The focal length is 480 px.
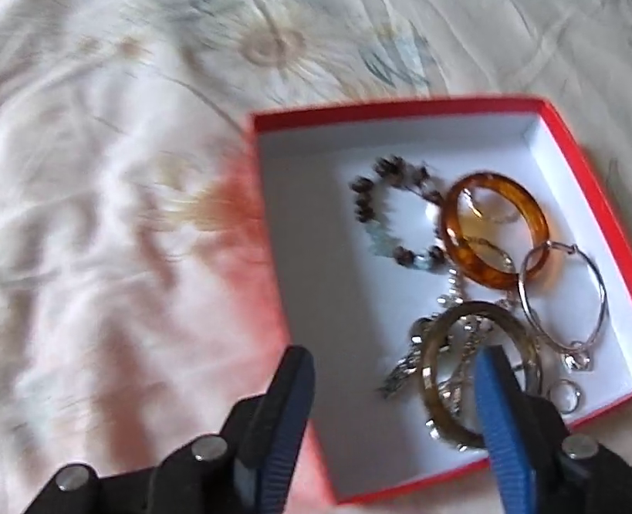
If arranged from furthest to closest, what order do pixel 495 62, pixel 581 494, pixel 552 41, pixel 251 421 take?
pixel 552 41 > pixel 495 62 > pixel 251 421 > pixel 581 494

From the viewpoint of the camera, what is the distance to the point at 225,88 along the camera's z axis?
0.318 meters

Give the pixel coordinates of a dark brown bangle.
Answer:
(441, 383)

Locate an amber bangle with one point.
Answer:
(498,228)

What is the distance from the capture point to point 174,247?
0.256m

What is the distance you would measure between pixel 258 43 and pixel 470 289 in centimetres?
25.0

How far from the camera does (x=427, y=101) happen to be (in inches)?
10.94

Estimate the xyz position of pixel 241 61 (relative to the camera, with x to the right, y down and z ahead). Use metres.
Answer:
(-0.060, -0.147, 0.338)

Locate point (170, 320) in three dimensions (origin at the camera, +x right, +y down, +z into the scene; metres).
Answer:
(-0.076, 0.033, 0.238)

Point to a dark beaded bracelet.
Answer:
(394, 209)

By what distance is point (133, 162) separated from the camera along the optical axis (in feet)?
0.915

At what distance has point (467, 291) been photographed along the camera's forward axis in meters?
0.259

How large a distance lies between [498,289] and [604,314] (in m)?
0.082

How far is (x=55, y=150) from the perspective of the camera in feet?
0.916

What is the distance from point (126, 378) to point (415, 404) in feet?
0.476

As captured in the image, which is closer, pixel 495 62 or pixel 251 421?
pixel 251 421

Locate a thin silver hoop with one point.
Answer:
[564, 298]

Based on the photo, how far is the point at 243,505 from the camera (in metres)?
0.074

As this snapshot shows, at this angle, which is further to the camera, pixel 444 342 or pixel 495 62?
pixel 495 62

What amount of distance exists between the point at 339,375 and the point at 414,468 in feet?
0.196

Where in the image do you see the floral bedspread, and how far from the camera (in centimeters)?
[55, 62], 31.8 centimeters

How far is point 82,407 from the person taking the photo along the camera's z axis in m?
0.205
